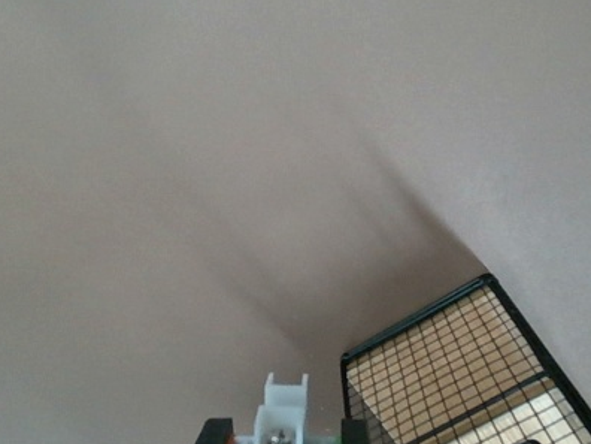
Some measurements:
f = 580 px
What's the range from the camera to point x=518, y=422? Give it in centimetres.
Point x=518, y=422 sits about 34.9 centimetres away.
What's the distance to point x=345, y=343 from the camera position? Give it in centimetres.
It's roughly 52.9 centimetres from the lens.
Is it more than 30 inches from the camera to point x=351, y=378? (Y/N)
N
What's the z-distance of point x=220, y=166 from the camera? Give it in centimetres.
About 48.2 centimetres.
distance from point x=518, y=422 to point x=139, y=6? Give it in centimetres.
Around 39.6 centimetres.
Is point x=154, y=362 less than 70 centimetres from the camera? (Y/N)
Y
